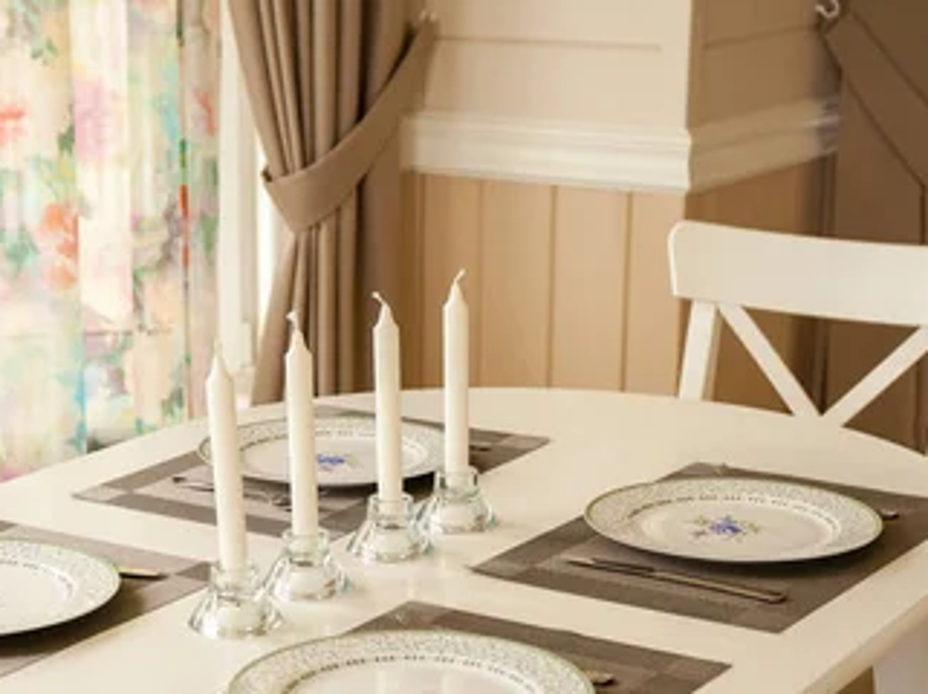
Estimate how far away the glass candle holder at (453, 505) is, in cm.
210.0
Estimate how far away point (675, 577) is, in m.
1.951
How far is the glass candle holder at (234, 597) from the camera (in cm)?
183.3
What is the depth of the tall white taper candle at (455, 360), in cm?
206.1
